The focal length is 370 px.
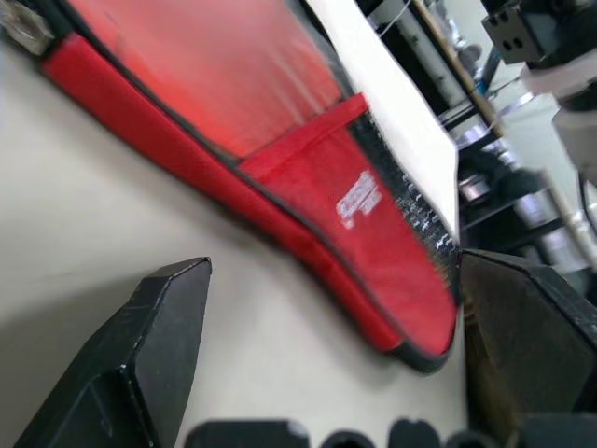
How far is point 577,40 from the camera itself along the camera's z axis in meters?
0.18

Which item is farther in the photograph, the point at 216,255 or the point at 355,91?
the point at 355,91

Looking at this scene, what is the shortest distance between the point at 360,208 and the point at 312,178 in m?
0.03

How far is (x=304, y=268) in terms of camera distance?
0.14 metres

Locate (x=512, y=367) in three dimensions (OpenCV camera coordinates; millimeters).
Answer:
(46, 30, 79)

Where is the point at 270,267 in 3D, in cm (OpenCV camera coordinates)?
(-1.0, 1.5, 13.1)

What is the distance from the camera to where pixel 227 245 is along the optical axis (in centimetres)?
12.1

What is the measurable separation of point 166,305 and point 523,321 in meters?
0.07

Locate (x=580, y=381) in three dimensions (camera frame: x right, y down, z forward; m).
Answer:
(0.048, 0.026, 0.062)

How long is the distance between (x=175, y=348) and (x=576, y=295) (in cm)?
7.8

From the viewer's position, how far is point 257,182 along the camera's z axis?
120 mm

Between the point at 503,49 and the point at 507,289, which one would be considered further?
the point at 503,49

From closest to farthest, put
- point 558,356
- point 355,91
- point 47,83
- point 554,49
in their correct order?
point 558,356, point 47,83, point 554,49, point 355,91

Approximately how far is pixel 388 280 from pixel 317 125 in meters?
0.08

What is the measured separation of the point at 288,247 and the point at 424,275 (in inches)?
3.54

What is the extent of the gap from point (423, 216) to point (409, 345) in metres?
0.10

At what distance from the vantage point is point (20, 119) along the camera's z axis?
0.291 ft

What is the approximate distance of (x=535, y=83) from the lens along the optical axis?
0.20 m

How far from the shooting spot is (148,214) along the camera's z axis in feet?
0.34

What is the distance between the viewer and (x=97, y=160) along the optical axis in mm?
100

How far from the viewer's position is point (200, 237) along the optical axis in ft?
0.37

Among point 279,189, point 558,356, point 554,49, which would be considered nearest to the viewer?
point 558,356

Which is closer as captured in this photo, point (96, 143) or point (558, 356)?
point (558, 356)
